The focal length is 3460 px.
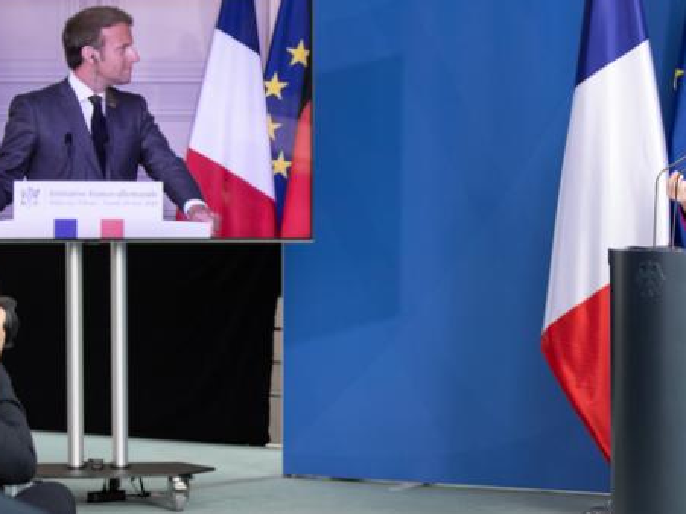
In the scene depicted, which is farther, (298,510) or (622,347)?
(298,510)

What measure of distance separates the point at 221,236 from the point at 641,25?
1660 millimetres

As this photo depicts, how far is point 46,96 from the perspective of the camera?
11.9m

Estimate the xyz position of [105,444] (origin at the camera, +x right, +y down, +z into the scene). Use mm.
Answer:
(-1055, 835, 15407)

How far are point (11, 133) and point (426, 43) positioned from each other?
169cm

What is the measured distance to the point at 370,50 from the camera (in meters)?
12.9

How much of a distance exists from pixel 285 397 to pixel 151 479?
61 cm

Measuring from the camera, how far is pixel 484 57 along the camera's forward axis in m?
12.5

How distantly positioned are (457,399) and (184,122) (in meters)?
1.60

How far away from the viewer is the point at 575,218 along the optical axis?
11.4 metres

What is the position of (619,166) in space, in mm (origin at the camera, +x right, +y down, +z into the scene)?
(903, -295, 11289)

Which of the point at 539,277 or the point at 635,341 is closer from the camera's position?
the point at 635,341

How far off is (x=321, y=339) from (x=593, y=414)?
1894mm

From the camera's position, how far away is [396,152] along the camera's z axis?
12.8 m

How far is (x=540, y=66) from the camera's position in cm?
1230

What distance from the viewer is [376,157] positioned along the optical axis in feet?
42.1

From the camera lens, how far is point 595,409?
11529 mm

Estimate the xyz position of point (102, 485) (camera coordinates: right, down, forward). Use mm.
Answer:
(-895, 853, 12913)

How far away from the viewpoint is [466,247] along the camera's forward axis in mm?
12606

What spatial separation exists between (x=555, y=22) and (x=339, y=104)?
1.10 meters

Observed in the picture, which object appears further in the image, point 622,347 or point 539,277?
point 539,277
